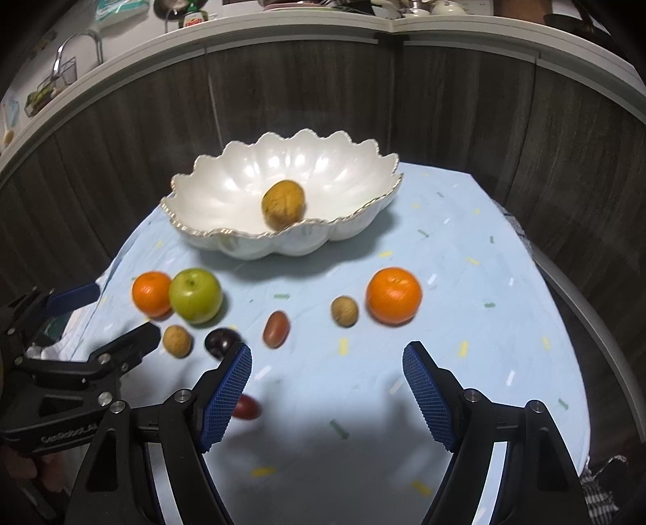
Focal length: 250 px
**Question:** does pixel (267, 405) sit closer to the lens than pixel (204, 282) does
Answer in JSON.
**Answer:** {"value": true}

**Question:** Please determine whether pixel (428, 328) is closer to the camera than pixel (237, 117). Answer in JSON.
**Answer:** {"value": true}

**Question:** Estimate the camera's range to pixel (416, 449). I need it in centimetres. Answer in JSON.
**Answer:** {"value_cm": 12.3}

